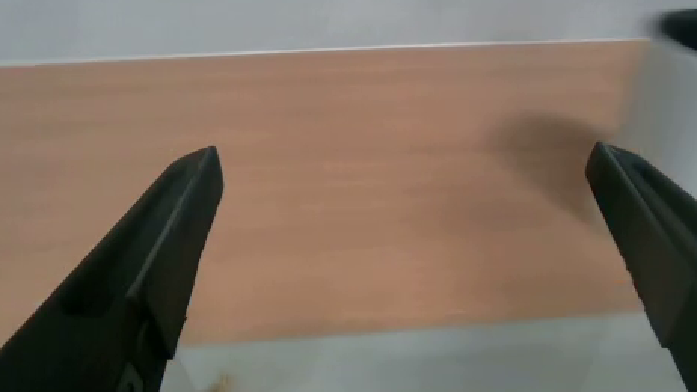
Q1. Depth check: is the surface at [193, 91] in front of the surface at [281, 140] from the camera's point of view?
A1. nope

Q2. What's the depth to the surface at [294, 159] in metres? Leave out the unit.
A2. 0.560

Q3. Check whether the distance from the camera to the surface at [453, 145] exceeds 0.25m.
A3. yep

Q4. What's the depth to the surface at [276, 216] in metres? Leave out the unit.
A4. 0.481

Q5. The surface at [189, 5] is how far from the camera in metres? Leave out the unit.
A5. 0.789

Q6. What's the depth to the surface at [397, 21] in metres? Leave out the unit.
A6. 0.825

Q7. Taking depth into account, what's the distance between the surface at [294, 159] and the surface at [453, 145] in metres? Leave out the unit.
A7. 0.185

